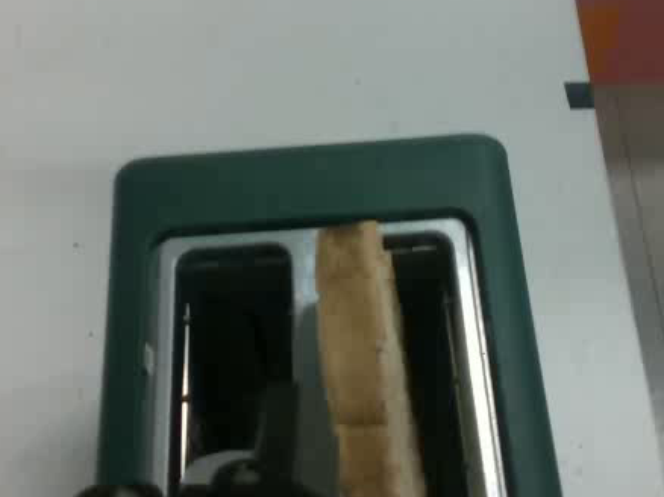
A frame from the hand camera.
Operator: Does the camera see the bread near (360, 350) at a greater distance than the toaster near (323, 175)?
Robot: no
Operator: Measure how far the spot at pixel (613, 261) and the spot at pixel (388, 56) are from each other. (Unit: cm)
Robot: 16.3 centimeters
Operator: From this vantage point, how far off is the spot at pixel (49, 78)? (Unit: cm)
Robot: 50.7 centimeters
